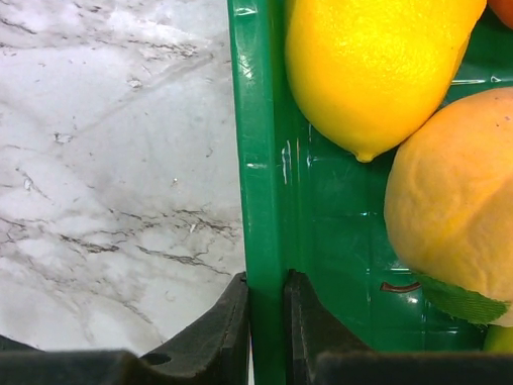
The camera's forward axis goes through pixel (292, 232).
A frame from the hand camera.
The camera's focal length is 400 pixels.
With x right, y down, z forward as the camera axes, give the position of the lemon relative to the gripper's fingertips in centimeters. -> (2.8, -6.9, -3.7)
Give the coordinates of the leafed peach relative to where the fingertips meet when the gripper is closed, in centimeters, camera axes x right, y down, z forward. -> (6.3, -2.9, -4.1)
